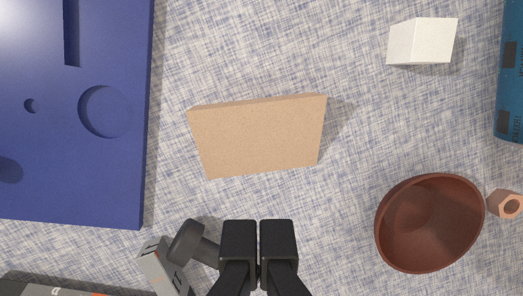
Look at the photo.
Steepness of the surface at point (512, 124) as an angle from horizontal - 88°
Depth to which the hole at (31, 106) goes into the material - 3 mm
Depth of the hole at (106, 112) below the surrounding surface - 4 mm
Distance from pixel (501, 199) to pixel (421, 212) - 76 mm
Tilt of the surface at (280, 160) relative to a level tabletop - 29°
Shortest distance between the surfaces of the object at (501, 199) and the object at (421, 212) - 39 mm
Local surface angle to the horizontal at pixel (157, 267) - 1°
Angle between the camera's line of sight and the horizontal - 74°
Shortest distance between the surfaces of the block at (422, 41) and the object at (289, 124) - 65 mm
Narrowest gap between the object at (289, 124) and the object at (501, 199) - 184 mm
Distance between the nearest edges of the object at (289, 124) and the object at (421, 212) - 64 mm
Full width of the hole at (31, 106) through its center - 11 mm
